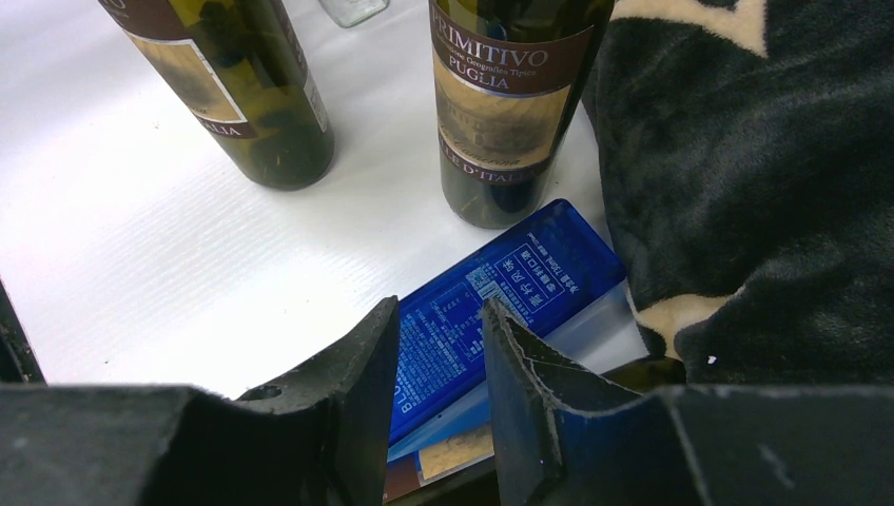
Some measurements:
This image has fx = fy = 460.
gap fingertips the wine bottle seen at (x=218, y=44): 166mm.
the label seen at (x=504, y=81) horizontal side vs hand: Right.
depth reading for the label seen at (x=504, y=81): 181mm.
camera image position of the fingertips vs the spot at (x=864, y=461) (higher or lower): Higher.
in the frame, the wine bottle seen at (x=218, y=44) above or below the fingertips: Above.
